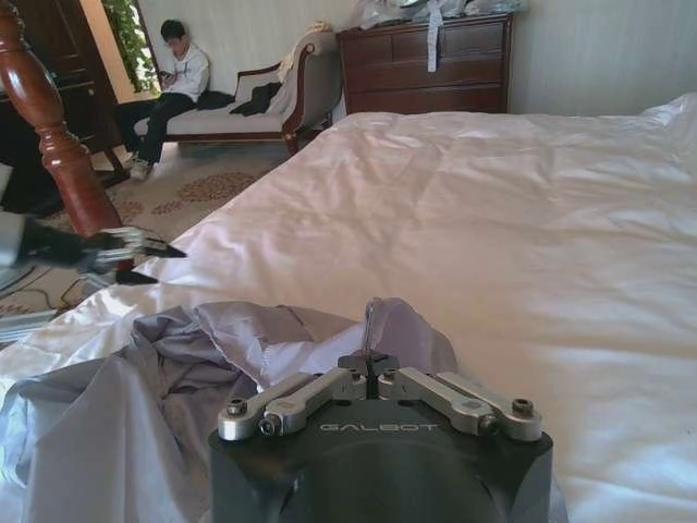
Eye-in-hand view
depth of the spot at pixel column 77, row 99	335 cm
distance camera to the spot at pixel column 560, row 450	42 cm
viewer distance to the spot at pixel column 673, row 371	47 cm
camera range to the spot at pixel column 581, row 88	306 cm
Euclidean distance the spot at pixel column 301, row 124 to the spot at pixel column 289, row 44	97 cm
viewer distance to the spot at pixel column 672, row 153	105 cm
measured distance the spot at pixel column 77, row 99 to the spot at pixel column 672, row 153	387 cm
